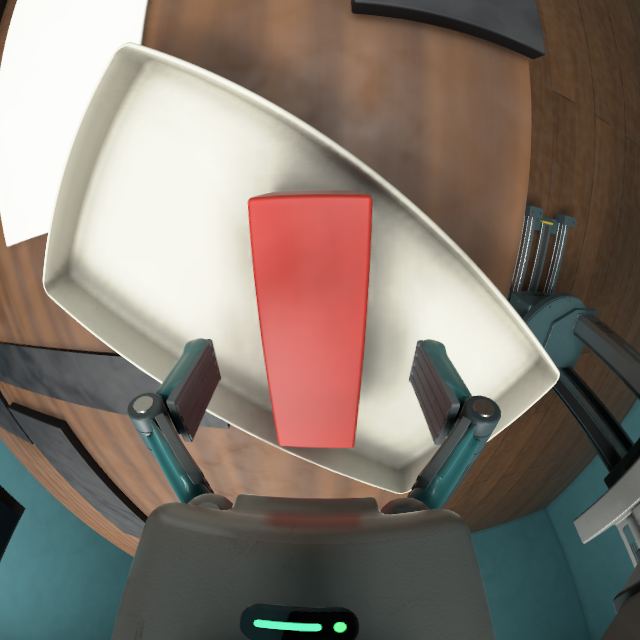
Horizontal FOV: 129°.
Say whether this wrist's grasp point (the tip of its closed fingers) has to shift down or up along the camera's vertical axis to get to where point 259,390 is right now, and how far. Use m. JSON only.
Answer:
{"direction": "down", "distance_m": 0.035}

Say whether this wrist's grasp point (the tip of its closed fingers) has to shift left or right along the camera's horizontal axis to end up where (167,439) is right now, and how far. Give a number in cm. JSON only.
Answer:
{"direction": "left", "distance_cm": 4.5}

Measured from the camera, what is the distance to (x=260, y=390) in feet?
0.694

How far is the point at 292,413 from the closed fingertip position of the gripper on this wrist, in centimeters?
4.3

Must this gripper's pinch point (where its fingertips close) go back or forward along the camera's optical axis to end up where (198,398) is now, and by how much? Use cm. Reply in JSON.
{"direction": "back", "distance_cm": 2.4}

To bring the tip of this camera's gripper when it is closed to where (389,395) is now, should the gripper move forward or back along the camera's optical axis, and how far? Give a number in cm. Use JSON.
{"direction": "forward", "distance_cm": 7.4}

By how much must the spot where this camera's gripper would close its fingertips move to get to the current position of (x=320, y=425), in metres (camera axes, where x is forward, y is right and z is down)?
(0.027, 0.003, 0.043)

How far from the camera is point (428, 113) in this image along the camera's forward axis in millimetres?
129

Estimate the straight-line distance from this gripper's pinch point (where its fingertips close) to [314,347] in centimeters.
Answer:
0.6

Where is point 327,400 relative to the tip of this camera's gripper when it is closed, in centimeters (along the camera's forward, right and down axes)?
(1.7, 0.7, 2.5)

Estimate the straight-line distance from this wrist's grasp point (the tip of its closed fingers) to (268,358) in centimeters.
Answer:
2.3

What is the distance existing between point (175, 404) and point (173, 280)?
10.7 cm

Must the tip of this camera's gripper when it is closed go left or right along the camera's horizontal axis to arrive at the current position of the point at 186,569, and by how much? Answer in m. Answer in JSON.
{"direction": "left", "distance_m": 0.021}

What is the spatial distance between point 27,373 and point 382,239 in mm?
449

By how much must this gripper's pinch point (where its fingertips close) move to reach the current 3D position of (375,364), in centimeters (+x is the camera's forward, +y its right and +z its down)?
(6.0, 4.2, 1.2)

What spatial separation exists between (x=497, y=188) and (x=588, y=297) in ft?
4.810

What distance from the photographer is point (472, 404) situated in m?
0.088

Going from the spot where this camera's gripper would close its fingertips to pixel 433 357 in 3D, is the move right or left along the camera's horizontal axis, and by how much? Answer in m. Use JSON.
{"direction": "right", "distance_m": 0.051}

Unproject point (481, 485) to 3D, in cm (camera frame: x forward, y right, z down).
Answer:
(173.9, 127.7, 130.9)

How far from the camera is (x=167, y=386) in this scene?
0.097 meters
